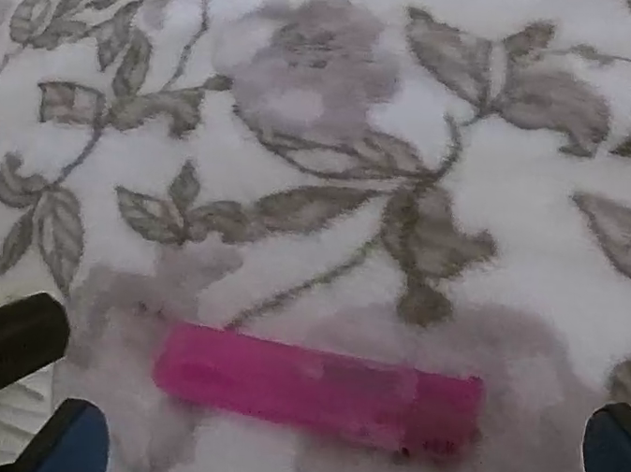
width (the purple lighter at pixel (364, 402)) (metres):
0.02
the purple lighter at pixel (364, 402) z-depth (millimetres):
130
